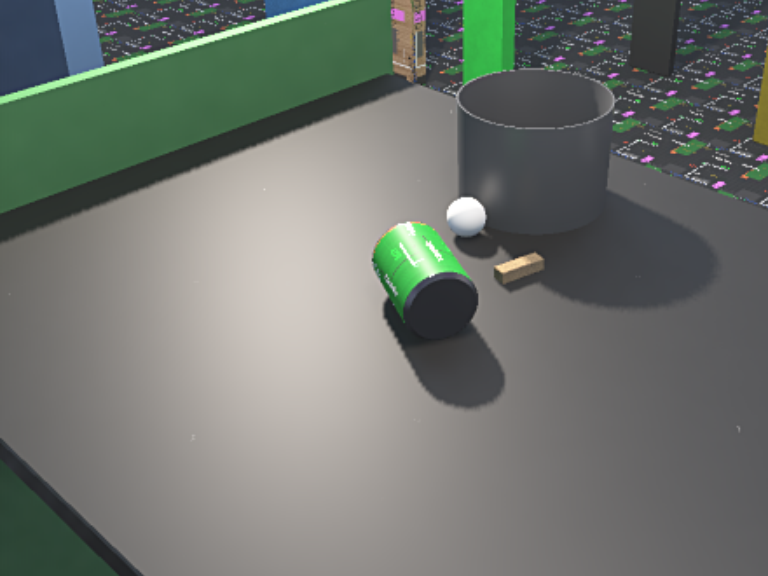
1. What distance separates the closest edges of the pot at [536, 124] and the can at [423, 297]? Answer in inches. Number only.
4.7
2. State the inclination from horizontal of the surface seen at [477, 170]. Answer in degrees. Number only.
89
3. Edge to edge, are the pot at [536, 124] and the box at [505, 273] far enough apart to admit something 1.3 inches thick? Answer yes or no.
yes
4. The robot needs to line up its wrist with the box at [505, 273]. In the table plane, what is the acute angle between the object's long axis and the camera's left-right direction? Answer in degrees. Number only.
30
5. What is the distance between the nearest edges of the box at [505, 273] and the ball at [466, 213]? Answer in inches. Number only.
2.8
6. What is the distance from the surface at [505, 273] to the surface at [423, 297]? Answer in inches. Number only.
5.6
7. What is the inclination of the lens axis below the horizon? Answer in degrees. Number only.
32
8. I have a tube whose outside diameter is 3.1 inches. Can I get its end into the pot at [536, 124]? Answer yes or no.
yes
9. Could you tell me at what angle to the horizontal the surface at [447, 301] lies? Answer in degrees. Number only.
90
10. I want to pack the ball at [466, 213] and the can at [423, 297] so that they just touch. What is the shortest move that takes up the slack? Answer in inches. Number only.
3.0
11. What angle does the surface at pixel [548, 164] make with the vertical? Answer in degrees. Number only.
1
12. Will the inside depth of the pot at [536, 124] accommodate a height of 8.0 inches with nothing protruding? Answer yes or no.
no
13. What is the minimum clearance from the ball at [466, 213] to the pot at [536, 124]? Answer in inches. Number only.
0.3
